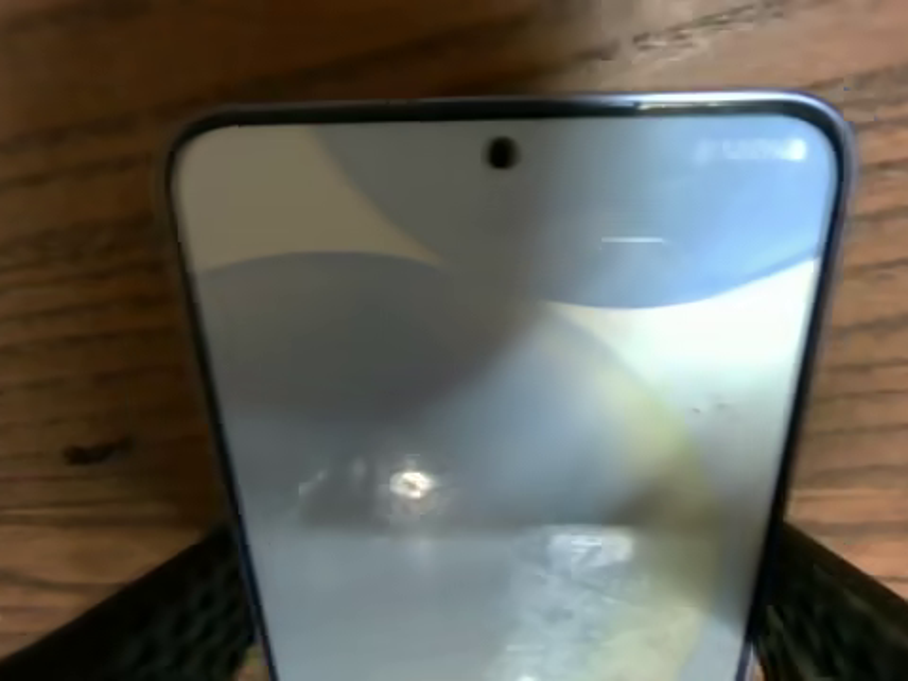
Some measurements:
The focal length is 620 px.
1. lateral/vertical alignment correction for the phone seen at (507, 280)
I need it in inches.
Right: 0.1 inches, up: 1.9 inches
2. What's the camera depth reading for the phone in inches?
About 2.7 inches
